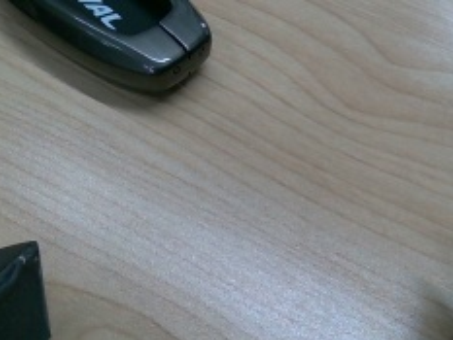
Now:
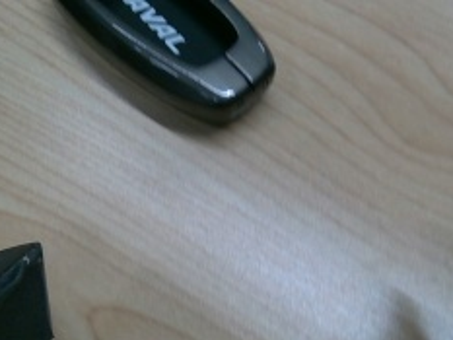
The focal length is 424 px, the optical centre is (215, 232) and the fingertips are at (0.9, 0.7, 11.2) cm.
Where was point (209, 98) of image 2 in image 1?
[144, 66]
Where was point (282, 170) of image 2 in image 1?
[225, 137]
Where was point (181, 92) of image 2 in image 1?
[116, 62]
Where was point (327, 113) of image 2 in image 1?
[268, 83]
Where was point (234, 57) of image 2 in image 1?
[168, 26]
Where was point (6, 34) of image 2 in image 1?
out of view
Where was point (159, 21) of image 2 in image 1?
[96, 2]
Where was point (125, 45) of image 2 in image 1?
[60, 21]
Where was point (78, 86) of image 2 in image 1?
[12, 68]
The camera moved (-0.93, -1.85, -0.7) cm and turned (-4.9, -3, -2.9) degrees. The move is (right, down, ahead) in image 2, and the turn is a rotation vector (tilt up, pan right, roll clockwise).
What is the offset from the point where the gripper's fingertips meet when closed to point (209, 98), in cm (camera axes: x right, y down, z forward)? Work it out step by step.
Match in image 1: (144, 66)
Lens distortion: small
Without the rotation = (144, 66) rotated by (4.9, 3, 2.9) degrees = (174, 21)
Disparity in y = 21 − 98 = -77 px
Pixels from centre = 21 − 232 = -211 px
Depth = (focal length × move down − pixels from centre × move ahead) ÷ disparity = (424 × (-1.85) − (-211) × (-0.7)) ÷ (-77) = (-784.4 − 147.7) ÷ (-77) = -932.1 ÷ (-77) = 12.1 cm
Right of the camera = (x − centre x) × depth ÷ focal length = (209 − 215) × 12.1 ÷ 424 = -0.2 cm
Down from the camera = (y − centre y) × depth ÷ focal length = (98 − 232) × 12.1 ÷ 424 = -3.8 cm
From the fingertips = (right, down, depth) − fingertips = (-0.2, -3.8, 12.1) − (0.9, 0.7, 11.2) = (-1.1, -4.5, 0.9) cm
Between the fingers? no
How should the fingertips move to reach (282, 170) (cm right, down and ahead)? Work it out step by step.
Match in image 1: (225, 137)
Lens distortion: small
Without the rotation = (225, 137) rotated by (4.9, 3, 2.9) degrees = (254, 99)
Disparity in y = 99 − 170 = -71 px
Pixels from centre = 99 − 232 = -133 px
Depth = (focal length × move down − pixels from centre × move ahead) ÷ disparity = (424 × (-1.85) − (-133) × (-0.7)) ÷ (-71) = (-784.4 − 93.1) ÷ (-71) = -877.5 ÷ (-71) = 12.4 cm
Right of the camera = (x − centre x) × depth ÷ focal length = (282 − 215) × 12.4 ÷ 424 = 2.0 cm
Down from the camera = (y − centre y) × depth ÷ focal length = (170 − 232) × 12.4 ÷ 424 = -1.8 cm
From the fingertips = (right, down, depth) − fingertips = (2.0, -1.8, 12.4) − (0.9, 0.7, 11.2) = (1.1, -2.5, 1.2) cm
Between the fingers? no
